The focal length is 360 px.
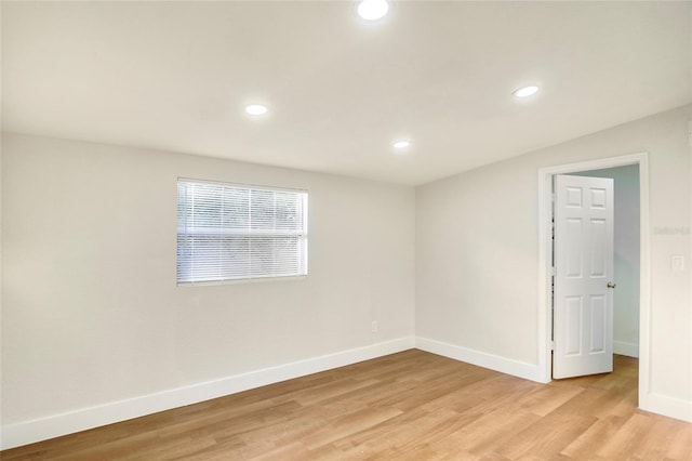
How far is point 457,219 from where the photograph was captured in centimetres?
452

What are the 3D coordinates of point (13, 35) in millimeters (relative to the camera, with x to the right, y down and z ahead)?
(-1405, -825, 1515)

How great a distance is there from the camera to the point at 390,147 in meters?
3.41

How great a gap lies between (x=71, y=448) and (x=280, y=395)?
1.54 metres

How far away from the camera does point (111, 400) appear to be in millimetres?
2787

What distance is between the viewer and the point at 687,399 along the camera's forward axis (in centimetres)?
288

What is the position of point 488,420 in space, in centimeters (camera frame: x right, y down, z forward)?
(114, 153, 289)

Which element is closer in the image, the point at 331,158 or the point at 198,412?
the point at 198,412

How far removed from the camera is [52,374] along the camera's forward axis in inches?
102

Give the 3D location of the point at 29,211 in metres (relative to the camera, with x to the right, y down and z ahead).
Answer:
(-2.23, -0.13, 2.52)

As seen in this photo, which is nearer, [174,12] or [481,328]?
[174,12]

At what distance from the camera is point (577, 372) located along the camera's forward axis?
381 cm

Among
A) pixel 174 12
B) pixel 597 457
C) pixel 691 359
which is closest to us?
pixel 174 12

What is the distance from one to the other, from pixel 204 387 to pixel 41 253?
1.67 m

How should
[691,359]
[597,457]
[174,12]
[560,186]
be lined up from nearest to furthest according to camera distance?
1. [174,12]
2. [597,457]
3. [691,359]
4. [560,186]

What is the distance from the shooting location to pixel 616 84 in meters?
2.48

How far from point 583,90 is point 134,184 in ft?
11.4

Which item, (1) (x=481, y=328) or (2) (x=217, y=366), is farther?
(1) (x=481, y=328)

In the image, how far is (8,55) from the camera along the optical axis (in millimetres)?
1646

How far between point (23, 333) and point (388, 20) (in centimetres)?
308

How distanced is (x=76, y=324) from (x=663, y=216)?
4742mm

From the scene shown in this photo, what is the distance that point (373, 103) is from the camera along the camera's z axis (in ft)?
8.00

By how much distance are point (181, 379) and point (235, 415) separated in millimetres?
585
